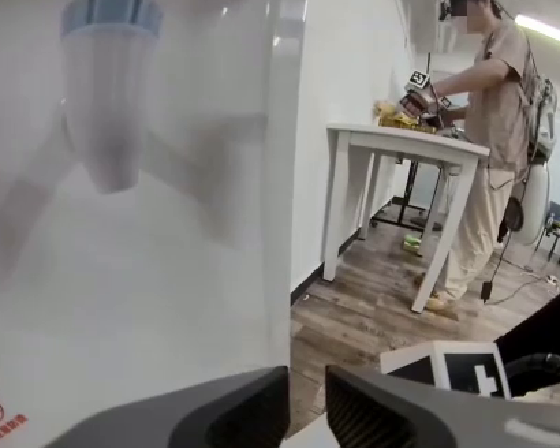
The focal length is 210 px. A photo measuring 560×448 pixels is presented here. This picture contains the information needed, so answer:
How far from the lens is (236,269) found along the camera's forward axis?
0.13 metres

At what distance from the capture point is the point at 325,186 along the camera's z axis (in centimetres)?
90.4

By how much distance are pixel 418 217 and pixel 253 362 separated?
267.8 centimetres

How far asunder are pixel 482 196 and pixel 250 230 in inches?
39.38

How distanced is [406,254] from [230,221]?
161.0 centimetres

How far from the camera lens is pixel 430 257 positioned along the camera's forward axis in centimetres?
134.2

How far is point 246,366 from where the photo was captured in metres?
0.16

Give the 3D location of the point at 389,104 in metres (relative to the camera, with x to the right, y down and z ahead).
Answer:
(0.682, -0.820, 1.192)

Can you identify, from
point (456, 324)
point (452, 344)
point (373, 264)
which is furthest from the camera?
point (373, 264)

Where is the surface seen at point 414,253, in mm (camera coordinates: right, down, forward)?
(1054, 198, 1403)

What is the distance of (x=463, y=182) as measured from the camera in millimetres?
577

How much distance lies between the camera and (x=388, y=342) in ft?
2.10

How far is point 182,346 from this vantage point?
11.4 centimetres

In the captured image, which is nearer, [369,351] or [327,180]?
[369,351]

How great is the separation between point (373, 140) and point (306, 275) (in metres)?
0.65

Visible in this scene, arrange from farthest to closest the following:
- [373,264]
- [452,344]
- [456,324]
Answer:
[373,264] → [456,324] → [452,344]

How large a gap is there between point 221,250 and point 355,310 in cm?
87.9

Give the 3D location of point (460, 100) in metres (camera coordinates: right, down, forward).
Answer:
(2.675, -2.120, 2.364)

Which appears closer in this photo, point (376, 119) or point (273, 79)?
point (273, 79)

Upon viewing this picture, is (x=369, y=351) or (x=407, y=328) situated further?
(x=407, y=328)

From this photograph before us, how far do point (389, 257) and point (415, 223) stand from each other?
107.2 centimetres

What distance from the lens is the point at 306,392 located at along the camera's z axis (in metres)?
0.48

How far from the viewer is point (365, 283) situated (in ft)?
3.36
